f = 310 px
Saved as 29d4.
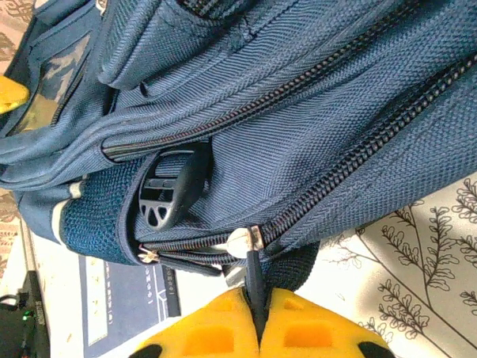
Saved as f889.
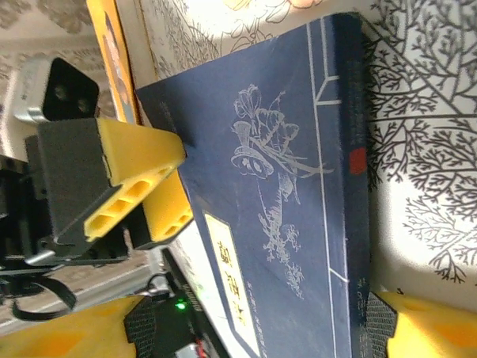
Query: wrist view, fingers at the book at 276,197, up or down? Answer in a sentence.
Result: The answer is up.
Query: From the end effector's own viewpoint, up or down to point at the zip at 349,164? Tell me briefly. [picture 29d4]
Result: Direction: up.
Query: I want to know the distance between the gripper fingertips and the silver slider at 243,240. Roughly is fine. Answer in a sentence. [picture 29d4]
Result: I'd put it at 2 centimetres.
